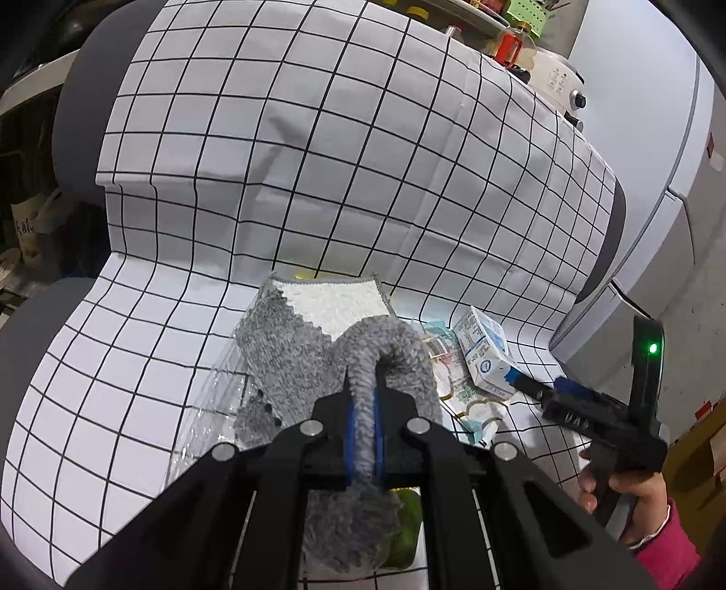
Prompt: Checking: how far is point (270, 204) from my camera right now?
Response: 22.4 cm

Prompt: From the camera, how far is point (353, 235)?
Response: 26.2 cm

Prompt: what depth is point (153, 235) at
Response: 21.7 cm

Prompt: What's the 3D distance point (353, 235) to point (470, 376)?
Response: 18.8 cm

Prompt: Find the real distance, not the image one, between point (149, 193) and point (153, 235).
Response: 4.8 cm

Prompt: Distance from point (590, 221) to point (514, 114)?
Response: 20.9 cm

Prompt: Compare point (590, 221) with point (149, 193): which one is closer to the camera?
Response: point (149, 193)

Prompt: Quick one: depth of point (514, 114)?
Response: 22.1 cm

